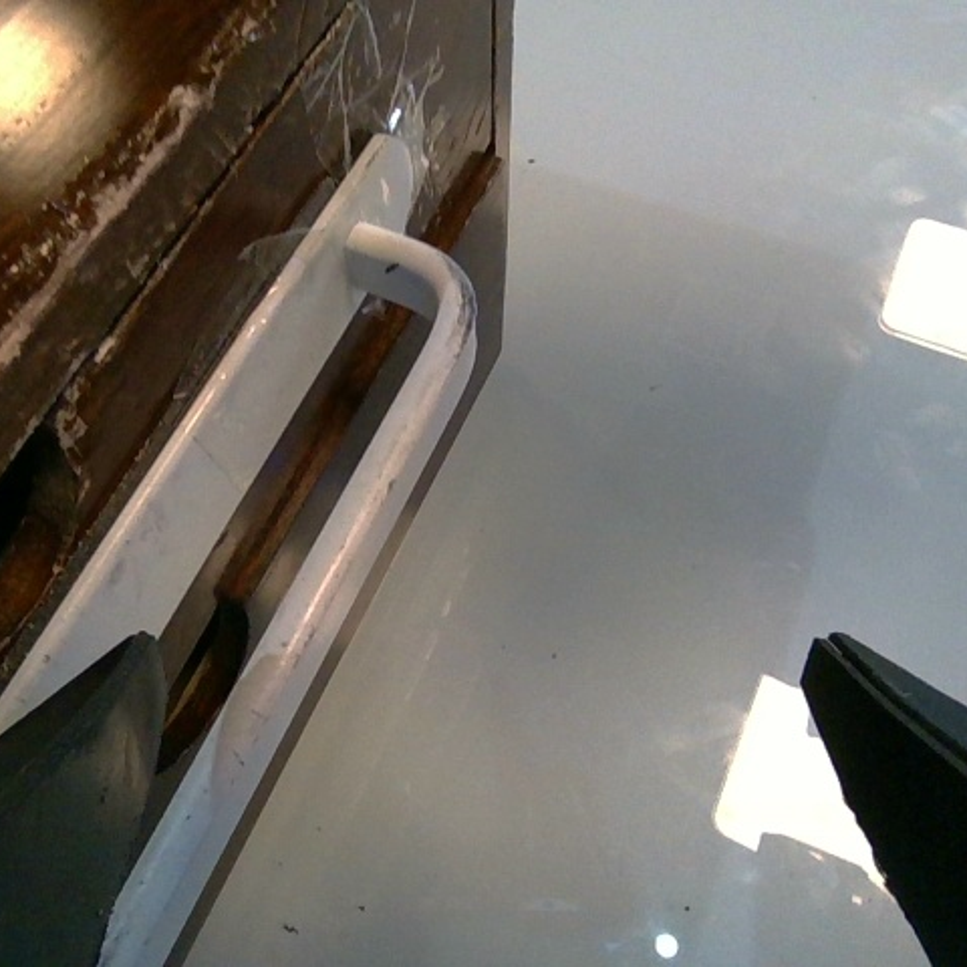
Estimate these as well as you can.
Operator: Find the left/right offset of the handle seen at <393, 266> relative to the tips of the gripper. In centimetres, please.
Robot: 1.2 centimetres to the left
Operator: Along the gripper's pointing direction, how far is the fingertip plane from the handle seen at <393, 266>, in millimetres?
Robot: 78 millimetres
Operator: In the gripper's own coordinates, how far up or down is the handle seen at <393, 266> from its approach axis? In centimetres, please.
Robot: 2.7 centimetres up
